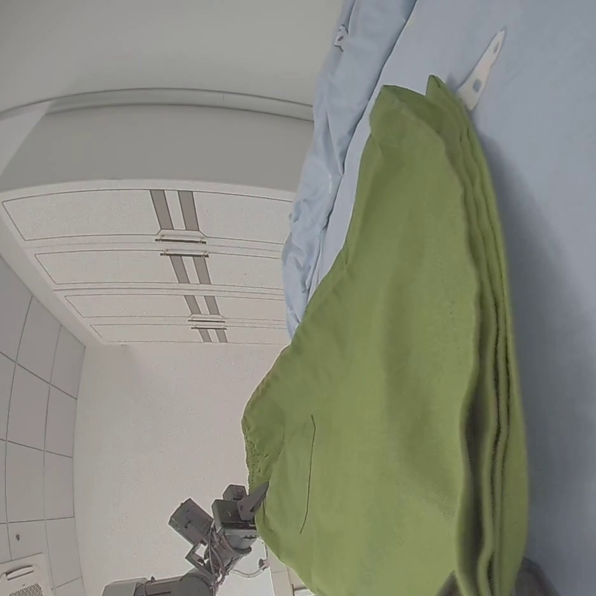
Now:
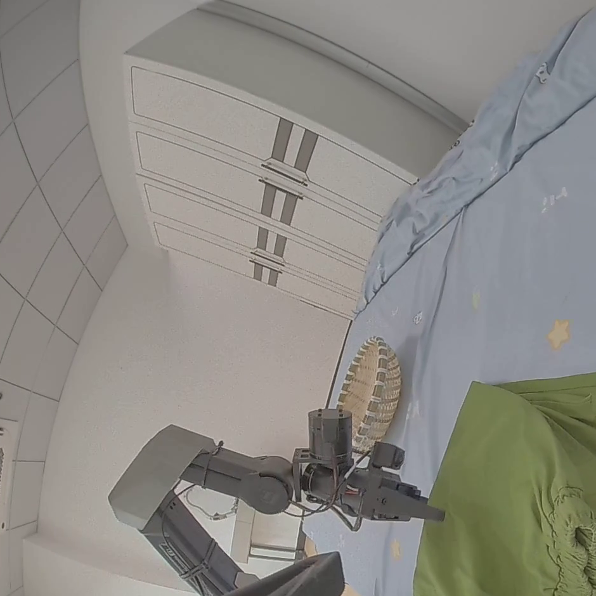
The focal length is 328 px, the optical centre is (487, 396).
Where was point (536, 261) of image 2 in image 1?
hidden
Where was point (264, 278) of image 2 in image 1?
[213, 338]
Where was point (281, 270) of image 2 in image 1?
[224, 326]
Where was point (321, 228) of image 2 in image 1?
[241, 276]
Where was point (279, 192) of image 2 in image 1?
[185, 258]
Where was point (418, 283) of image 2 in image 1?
hidden
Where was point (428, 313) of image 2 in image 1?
hidden
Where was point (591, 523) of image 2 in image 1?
moved
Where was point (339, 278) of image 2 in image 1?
[281, 315]
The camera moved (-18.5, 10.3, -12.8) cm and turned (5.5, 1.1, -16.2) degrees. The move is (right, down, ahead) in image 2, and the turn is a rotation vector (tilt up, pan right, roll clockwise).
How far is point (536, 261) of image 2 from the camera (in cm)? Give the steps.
Match in image 1: hidden, so can't triangulate
Depth by eye ≈ 43.3 cm
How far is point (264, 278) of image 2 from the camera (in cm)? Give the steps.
Match in image 1: (213, 338)
Lens distortion: too large to triangulate
Depth by eye ≈ 206.5 cm
